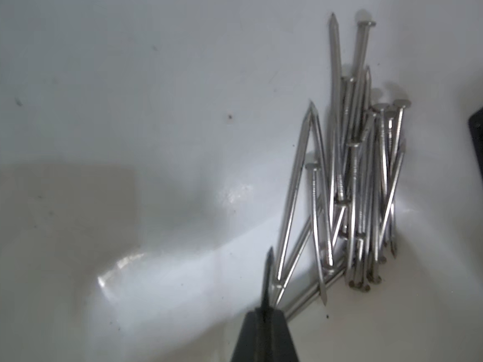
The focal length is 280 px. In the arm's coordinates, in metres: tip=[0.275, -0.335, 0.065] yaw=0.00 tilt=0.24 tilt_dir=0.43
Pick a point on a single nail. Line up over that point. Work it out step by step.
Single nail: pixel (270, 270)
Going straight down, the gripper lands at: (253, 250)
Gap right in the picture: about 0.009 m
Gap up in the picture: about -0.013 m
Picture right, in the arm's axes = (cos(yaw), sin(yaw)) = (cos(0.00), sin(0.00)) = (1.000, 0.000)
Picture up, in the arm's axes = (-sin(yaw), cos(yaw)) = (0.000, 1.000)
Move = gap right * picture right + gap up * picture up = 0.009 * (1.000, 0.000) + (-0.013) * (0.000, 1.000) = (0.009, -0.013) m
New position = tip + move = (0.275, -0.335) + (0.009, -0.013) = (0.284, -0.348) m
Length of the move = sqrt(0.009^2 + (-0.013)^2) = 0.016 m
Lined up to begin with (within 0.02 m)? 0.016 < 0.02, so yes
